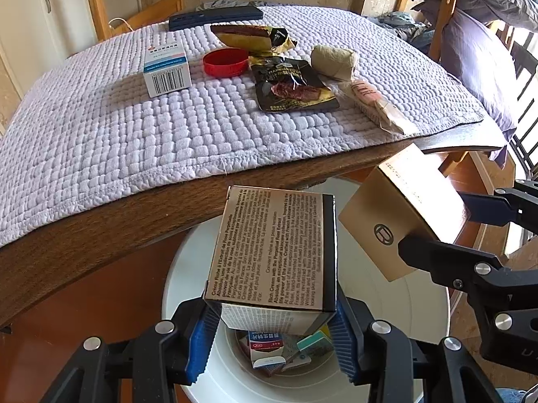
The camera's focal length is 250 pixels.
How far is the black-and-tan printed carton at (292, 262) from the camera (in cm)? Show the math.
Real size: about 4.5 cm
Opposite edges: (213, 256), (335, 266)
Apparent size = sqrt((335 - 213)^2 + (266 - 256)^2) = 122 px
Distance = focal length * real size / apparent size = 250 * 4.5 / 122 = 9.2 cm
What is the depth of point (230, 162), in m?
0.157
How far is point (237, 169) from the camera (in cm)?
15.7
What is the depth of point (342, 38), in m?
0.297
